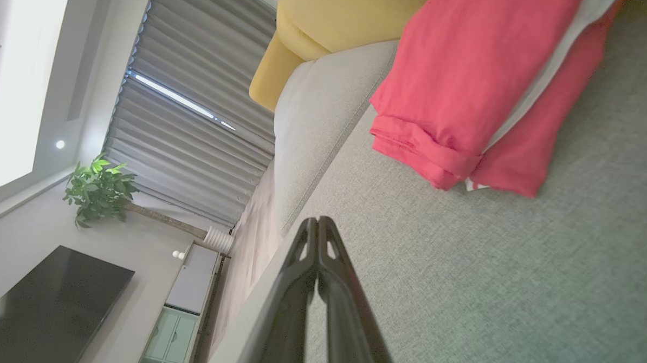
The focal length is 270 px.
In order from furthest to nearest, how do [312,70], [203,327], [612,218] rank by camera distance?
[203,327] → [312,70] → [612,218]

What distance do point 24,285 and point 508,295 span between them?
3.044 metres

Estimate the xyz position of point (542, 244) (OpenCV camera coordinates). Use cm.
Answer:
(10.7, 3.1, 12.9)

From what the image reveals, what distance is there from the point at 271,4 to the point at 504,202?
362.6cm

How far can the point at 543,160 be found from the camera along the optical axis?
138 millimetres

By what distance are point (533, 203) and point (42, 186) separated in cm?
416.9

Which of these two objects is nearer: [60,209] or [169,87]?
[60,209]

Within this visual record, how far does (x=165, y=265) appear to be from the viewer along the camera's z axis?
2.820m

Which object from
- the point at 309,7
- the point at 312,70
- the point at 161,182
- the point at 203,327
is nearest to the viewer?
the point at 309,7

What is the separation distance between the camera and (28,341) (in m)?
1.550

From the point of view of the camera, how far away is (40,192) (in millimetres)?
2714

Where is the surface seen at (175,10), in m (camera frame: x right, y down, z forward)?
(-1.645, -1.900, 3.013)

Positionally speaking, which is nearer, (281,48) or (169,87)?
(281,48)

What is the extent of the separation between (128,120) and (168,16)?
133.9 cm

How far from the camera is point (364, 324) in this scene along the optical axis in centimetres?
6.1

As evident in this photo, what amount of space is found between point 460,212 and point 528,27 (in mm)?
105

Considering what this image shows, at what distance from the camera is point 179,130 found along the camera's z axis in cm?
347.3

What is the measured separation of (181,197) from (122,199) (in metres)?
0.825

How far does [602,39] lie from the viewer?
0.433 feet

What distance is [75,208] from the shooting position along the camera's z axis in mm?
2822

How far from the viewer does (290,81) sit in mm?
2276

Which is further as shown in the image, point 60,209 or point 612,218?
point 60,209

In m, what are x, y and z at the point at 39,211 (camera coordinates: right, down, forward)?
(-2.925, 0.296, 2.538)
